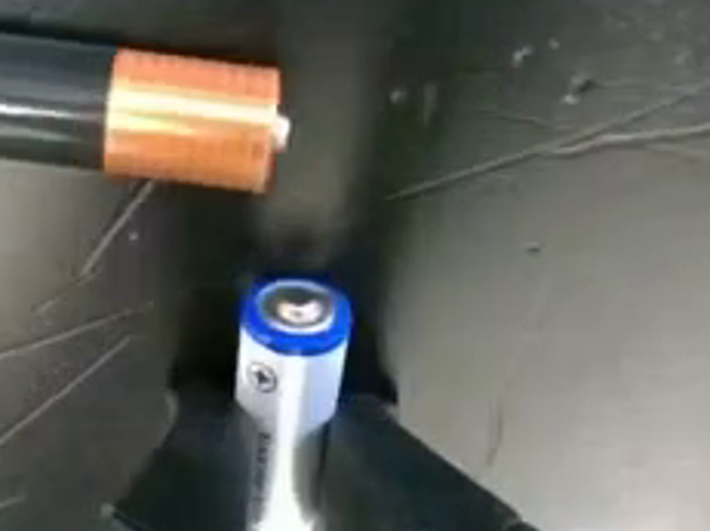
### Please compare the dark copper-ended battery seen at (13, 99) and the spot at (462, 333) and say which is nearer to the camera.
dark copper-ended battery seen at (13, 99)

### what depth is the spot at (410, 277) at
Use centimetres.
10.1

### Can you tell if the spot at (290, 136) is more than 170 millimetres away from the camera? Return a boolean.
false

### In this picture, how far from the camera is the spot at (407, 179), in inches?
3.7

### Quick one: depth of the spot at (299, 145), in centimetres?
9.2

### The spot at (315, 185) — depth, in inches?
3.7

